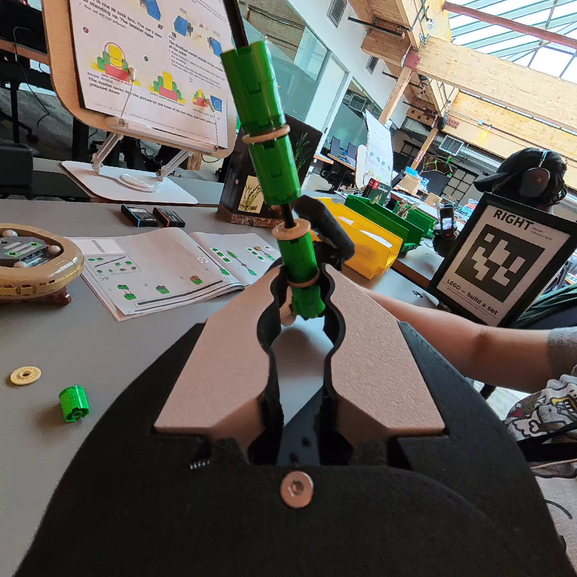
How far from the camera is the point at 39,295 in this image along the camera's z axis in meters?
0.277

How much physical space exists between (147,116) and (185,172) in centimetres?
307.3

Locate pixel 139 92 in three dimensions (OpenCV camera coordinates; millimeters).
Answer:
(-250, -330, 499)

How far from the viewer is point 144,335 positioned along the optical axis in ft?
1.063

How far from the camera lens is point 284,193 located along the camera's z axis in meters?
0.111

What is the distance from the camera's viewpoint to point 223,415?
2.63 inches

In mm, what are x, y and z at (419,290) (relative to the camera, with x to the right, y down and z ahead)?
(412, 7, 856)

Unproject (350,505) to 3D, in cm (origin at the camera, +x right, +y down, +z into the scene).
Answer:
(1.1, 3.7, 4.7)

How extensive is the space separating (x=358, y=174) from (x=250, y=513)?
166.3 cm

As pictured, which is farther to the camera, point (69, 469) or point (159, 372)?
point (159, 372)

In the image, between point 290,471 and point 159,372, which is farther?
point 159,372

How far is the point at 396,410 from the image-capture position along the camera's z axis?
0.065 metres

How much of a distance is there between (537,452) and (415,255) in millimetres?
979

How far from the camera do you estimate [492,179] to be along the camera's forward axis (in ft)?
3.214

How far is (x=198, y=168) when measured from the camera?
136.02 inches

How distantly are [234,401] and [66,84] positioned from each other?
22.26 inches

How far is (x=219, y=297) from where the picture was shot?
1.435 ft

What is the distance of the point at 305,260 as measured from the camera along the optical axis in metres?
0.130

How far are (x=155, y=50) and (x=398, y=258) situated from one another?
0.852 meters

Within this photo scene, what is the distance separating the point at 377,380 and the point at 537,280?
774mm
